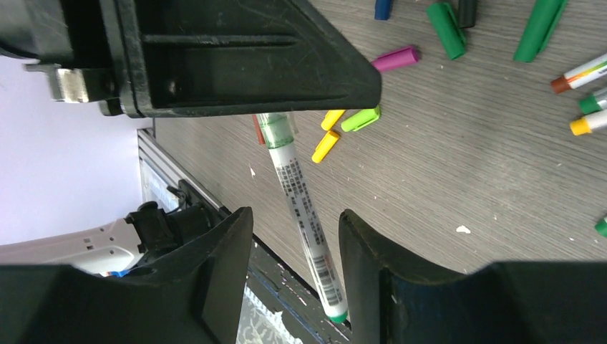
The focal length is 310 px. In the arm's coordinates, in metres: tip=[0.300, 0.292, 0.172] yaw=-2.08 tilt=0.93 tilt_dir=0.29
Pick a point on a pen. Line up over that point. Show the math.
Pen: pixel (590, 71)
Going straight down, the gripper lands at: (427, 159)
Offset right in the image: about 0.091 m
Offset up in the image: about 0.067 m
Image right, in the arm's axes = (cos(yaw), sin(yaw)) = (cos(-2.08), sin(-2.08)) = (-0.487, -0.873)
Image up, in the arm's axes = (-sin(yaw), cos(yaw)) = (0.873, -0.487)
Move = offset right * image right + offset up * image up = 0.091 * (-0.487, -0.873) + 0.067 * (0.873, -0.487) = (0.014, -0.112) m
New position = tip + move = (0.300, 0.292) + (0.014, -0.112) = (0.314, 0.180) m
Distance to move = sqrt(0.014^2 + (-0.112)^2) = 0.113 m
Lined up to begin with (within 0.02 m)? 0.113 >= 0.02, so no
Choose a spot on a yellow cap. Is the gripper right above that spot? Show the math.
Yellow cap: pixel (329, 140)
Going straight down, the gripper lands at: (427, 159)
Offset right in the image: about -0.096 m
Offset up in the image: about 0.006 m
Image right, in the arm's axes = (cos(yaw), sin(yaw)) = (cos(-2.08), sin(-2.08)) = (-0.487, -0.873)
Image up, in the arm's axes = (-sin(yaw), cos(yaw)) = (0.873, -0.487)
Move = offset right * image right + offset up * image up = -0.096 * (-0.487, -0.873) + 0.006 * (0.873, -0.487) = (0.052, 0.081) m
New position = tip + move = (0.300, 0.292) + (0.052, 0.081) = (0.352, 0.373) m
Distance to move = sqrt(0.052^2 + 0.081^2) = 0.096 m
Lined up (within 0.02 m)? 0.096 >= 0.02, so no
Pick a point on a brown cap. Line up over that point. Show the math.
Brown cap: pixel (559, 84)
Going straight down, the gripper lands at: (427, 159)
Offset right in the image: about 0.078 m
Offset up in the image: about 0.061 m
Image right, in the arm's axes = (cos(yaw), sin(yaw)) = (cos(-2.08), sin(-2.08)) = (-0.487, -0.873)
Image up, in the arm's axes = (-sin(yaw), cos(yaw)) = (0.873, -0.487)
Move = offset right * image right + offset up * image up = 0.078 * (-0.487, -0.873) + 0.061 * (0.873, -0.487) = (0.015, -0.098) m
New position = tip + move = (0.300, 0.292) + (0.015, -0.098) = (0.315, 0.194) m
Distance to move = sqrt(0.015^2 + (-0.098)^2) = 0.099 m
Lined up to begin with (within 0.02 m)? 0.099 >= 0.02, so no
